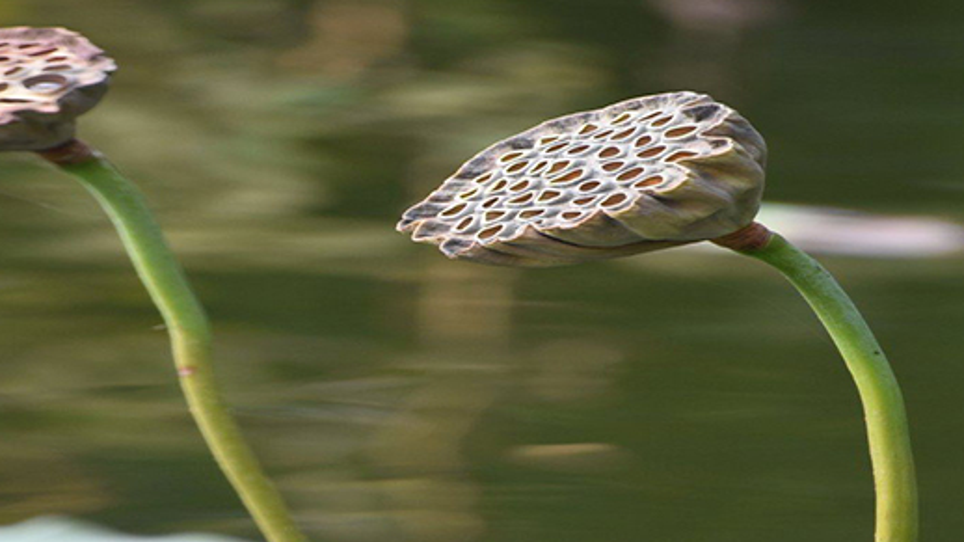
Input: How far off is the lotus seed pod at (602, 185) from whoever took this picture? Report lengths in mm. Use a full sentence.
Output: The distance from the camera to the lotus seed pod at (602, 185) is 707 millimetres.
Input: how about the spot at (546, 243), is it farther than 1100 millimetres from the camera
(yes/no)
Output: no
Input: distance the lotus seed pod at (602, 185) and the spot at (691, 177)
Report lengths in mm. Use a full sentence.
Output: distance from the lotus seed pod at (602, 185) to the spot at (691, 177) is roughly 31 millimetres
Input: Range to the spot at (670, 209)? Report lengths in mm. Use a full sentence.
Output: The spot at (670, 209) is at a depth of 685 millimetres.
